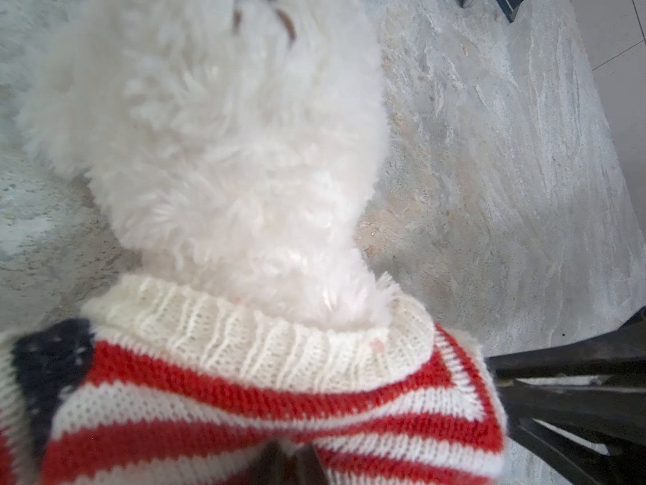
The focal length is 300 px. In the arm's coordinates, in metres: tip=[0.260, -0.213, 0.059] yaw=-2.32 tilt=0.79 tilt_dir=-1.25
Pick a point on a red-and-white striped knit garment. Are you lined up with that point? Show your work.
Red-and-white striped knit garment: pixel (107, 468)
Where the gripper would land if it went straight down: (233, 421)
Gap right in the picture: about -0.048 m
Gap up in the picture: about 0.006 m (measured in the arm's xy plane; from this camera angle, the point appears below the landing spot)
Picture right, in the arm's axes = (cos(yaw), sin(yaw)) = (cos(-2.32), sin(-2.32)) = (-0.681, -0.732)
Picture up, in the arm's axes = (-sin(yaw), cos(yaw)) = (0.732, -0.681)
Move = gap right * picture right + gap up * picture up = -0.048 * (-0.681, -0.732) + 0.006 * (0.732, -0.681) = (0.037, 0.031) m
New position = tip + move = (0.260, -0.213) + (0.037, 0.031) = (0.297, -0.182) m
Length of the move = sqrt(0.037^2 + 0.031^2) = 0.048 m
Lined up (within 0.02 m)? 0.048 >= 0.02, so no
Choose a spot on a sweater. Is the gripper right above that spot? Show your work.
Sweater: pixel (104, 424)
Where the gripper would land if it went straight down: (233, 421)
Gap right in the picture: about -0.050 m
Gap up in the picture: about 0.015 m
Picture right, in the arm's axes = (cos(yaw), sin(yaw)) = (cos(-2.32), sin(-2.32)) = (-0.681, -0.732)
Picture up, in the arm's axes = (-sin(yaw), cos(yaw)) = (0.732, -0.681)
Move = gap right * picture right + gap up * picture up = -0.050 * (-0.681, -0.732) + 0.015 * (0.732, -0.681) = (0.045, 0.026) m
New position = tip + move = (0.260, -0.213) + (0.045, 0.026) = (0.305, -0.187) m
Length of the move = sqrt(0.045^2 + 0.026^2) = 0.052 m
Lined up (within 0.02 m)? 0.052 >= 0.02, so no
